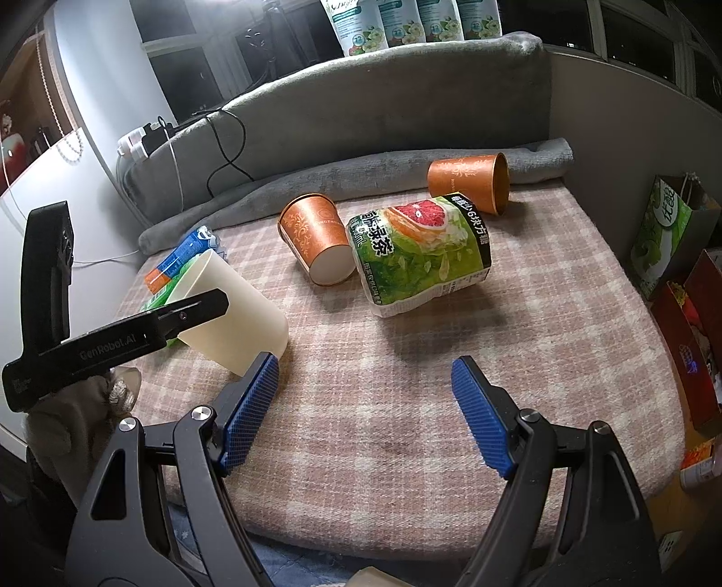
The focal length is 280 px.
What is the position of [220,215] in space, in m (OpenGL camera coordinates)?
(-0.245, 0.121, -0.423)

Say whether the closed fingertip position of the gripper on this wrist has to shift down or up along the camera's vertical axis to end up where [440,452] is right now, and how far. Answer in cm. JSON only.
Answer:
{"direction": "down", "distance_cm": 6.9}

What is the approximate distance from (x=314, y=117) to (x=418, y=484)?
42.0cm

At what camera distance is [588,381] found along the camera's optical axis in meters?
0.140

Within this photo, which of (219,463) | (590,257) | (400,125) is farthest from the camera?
(400,125)

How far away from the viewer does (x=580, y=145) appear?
0.287 meters

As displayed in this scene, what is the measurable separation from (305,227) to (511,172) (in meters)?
0.257

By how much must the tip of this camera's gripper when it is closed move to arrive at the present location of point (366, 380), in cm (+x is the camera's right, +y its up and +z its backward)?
(0.1, -3.3, -6.8)

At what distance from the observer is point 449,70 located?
261mm

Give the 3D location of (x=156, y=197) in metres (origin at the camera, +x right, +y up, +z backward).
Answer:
(-0.440, 0.188, -0.449)

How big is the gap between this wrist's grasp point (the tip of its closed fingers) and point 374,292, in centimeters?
6.4

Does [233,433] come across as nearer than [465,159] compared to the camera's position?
Yes

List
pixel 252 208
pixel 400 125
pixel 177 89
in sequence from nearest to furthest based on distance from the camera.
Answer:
pixel 400 125 < pixel 252 208 < pixel 177 89

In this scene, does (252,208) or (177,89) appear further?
(177,89)

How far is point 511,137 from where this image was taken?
1.032ft

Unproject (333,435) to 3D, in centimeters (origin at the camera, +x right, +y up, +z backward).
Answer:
(-2.1, -10.5, -17.4)

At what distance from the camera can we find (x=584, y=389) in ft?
0.455

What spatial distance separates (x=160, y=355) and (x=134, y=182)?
1.364ft

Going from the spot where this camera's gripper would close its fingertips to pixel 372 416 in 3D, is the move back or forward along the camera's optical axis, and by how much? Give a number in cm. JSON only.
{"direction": "forward", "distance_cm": 4.7}

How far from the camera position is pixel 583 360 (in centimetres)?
15.2

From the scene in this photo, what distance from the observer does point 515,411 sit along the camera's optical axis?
72 mm

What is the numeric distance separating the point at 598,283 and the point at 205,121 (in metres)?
0.556

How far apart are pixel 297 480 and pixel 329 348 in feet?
0.363

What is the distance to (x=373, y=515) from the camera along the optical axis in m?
0.129

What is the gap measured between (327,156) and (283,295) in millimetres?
224

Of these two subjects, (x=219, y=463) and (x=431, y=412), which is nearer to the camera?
(x=219, y=463)

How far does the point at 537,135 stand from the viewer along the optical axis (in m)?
0.300
